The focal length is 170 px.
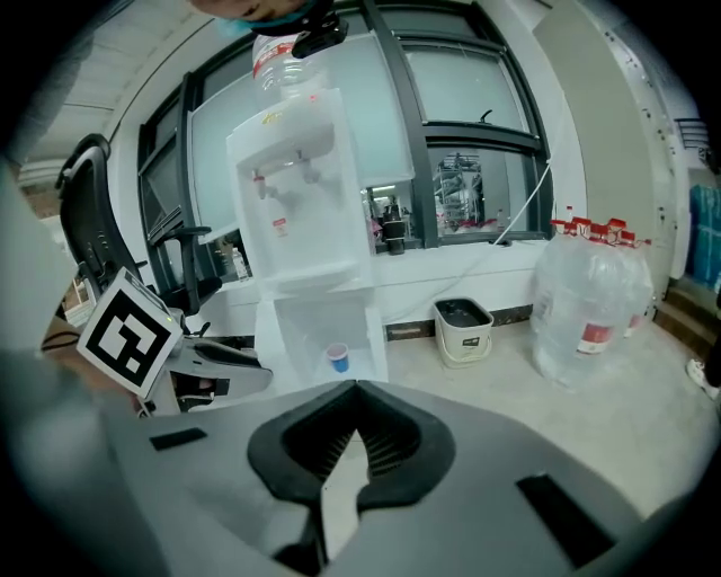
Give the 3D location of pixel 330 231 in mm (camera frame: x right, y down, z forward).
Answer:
(-64, -137, 349)

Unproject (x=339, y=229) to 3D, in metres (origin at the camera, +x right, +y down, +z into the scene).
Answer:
(-0.044, -0.140, 0.345)

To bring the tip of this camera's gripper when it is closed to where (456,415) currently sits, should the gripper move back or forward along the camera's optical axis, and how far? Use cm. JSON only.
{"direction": "back", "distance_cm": 4.4}

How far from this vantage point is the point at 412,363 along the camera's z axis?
0.628 meters

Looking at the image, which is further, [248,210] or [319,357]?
[319,357]

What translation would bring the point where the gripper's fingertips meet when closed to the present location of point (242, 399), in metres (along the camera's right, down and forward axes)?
(-0.114, 0.054, 0.032)

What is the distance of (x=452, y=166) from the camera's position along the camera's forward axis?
846 mm

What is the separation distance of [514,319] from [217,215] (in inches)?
76.81

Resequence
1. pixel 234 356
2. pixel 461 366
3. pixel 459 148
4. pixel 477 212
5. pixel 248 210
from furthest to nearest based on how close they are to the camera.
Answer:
pixel 477 212 → pixel 459 148 → pixel 461 366 → pixel 248 210 → pixel 234 356

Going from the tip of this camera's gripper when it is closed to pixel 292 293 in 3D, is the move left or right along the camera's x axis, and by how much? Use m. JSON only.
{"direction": "left", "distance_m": 0.152}

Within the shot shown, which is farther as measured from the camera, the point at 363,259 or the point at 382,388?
the point at 363,259

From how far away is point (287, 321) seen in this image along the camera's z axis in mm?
465

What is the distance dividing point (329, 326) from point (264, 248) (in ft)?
1.099

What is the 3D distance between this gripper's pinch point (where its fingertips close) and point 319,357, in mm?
548

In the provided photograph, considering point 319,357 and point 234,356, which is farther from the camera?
point 319,357

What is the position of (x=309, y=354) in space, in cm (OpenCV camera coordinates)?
(-17.7, 20.5, 56.0)

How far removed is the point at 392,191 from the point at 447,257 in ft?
1.686

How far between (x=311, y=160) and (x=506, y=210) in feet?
4.741

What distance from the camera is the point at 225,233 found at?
99.6 centimetres

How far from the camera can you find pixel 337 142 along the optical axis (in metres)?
0.257

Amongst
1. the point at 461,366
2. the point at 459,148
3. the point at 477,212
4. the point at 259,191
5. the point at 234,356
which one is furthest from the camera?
the point at 477,212

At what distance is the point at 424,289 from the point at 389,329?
0.240 m

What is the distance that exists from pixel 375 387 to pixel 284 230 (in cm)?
38.2

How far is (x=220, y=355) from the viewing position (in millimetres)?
179

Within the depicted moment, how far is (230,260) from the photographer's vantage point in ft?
3.829

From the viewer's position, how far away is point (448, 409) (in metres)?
0.068

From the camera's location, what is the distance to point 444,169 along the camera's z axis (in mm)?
862
